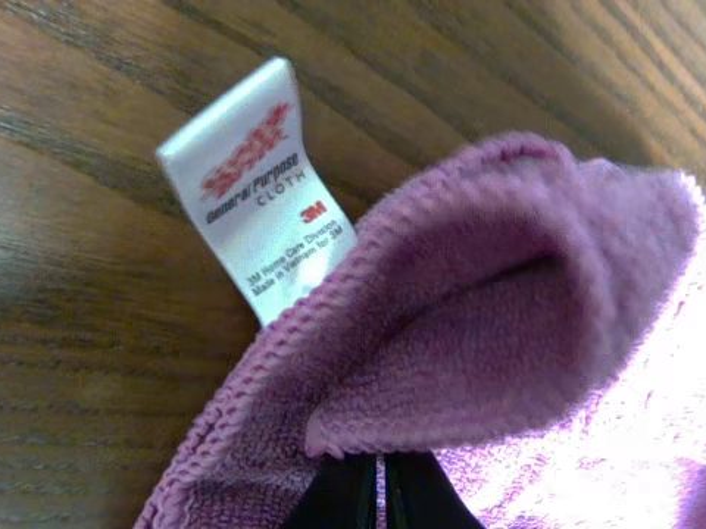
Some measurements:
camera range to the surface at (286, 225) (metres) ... 0.077
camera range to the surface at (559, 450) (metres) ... 0.124
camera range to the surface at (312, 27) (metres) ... 0.075
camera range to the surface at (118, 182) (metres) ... 0.068
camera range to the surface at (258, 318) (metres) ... 0.079
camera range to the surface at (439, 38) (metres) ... 0.085
